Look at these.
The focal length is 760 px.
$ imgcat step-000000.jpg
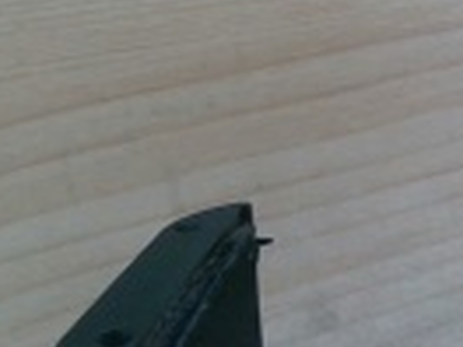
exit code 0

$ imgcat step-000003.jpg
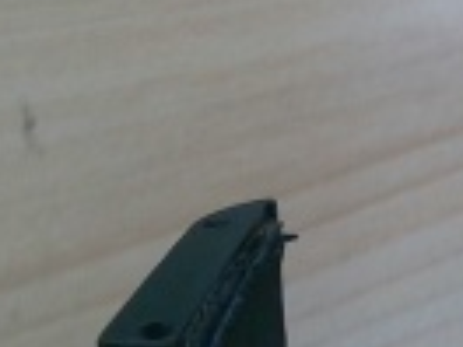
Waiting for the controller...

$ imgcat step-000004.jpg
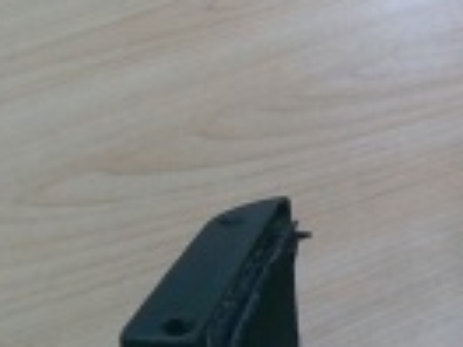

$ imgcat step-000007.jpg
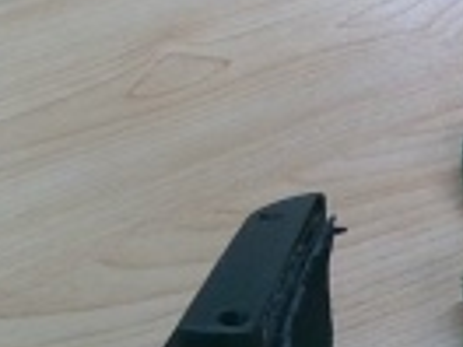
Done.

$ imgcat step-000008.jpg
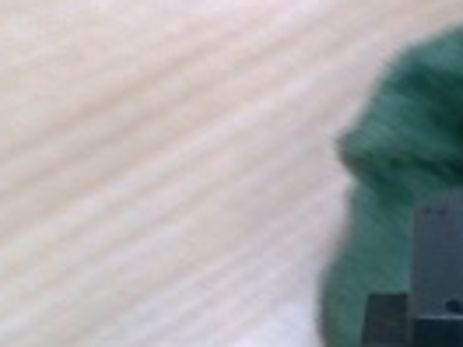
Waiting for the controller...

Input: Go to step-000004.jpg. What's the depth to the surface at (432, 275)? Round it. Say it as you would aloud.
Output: twenty centimetres
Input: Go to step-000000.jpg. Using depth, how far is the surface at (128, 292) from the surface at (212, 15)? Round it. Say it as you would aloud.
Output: eleven centimetres
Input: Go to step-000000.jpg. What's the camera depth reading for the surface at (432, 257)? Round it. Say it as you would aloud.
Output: fourteen centimetres
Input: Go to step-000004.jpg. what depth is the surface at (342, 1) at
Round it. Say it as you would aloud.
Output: twenty-seven centimetres
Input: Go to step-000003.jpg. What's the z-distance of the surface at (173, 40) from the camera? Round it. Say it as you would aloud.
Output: twenty-one centimetres
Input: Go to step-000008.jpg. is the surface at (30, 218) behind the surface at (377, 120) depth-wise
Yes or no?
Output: yes
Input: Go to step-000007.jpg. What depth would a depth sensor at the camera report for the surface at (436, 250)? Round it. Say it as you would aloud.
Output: nineteen centimetres
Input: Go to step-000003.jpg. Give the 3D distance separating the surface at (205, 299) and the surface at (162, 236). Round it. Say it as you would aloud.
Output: ten centimetres
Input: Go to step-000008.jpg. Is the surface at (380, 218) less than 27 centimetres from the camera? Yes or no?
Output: yes
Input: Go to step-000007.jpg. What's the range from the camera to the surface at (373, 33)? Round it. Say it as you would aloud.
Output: twenty-four centimetres
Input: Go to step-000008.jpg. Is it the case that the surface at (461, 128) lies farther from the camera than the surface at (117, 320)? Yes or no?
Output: no
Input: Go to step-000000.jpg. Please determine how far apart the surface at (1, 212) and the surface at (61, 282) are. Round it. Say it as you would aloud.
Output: two centimetres
